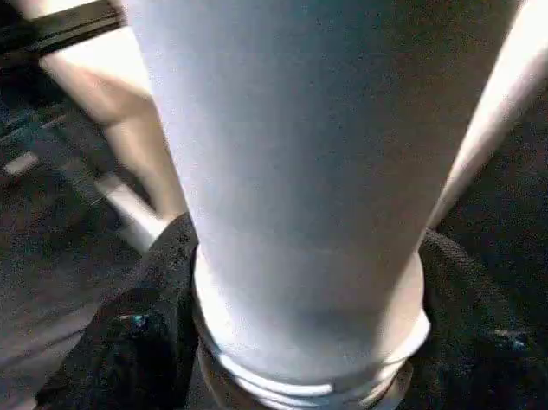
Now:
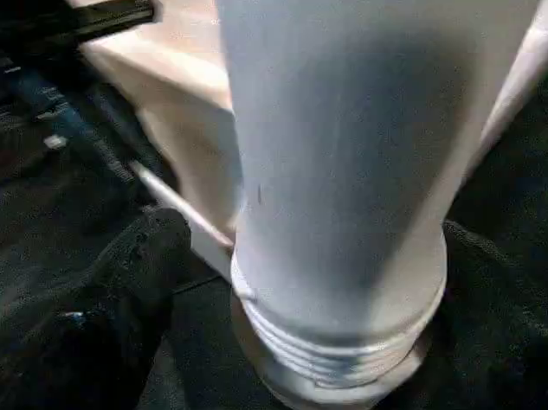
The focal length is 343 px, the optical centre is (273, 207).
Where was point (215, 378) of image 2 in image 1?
out of view
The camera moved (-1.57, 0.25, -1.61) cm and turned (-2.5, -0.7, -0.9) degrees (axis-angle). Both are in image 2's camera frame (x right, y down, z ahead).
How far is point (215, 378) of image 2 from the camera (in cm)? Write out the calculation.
Match in image 1: out of view, so can't triangulate
Estimated depth ≈ 13.6 cm
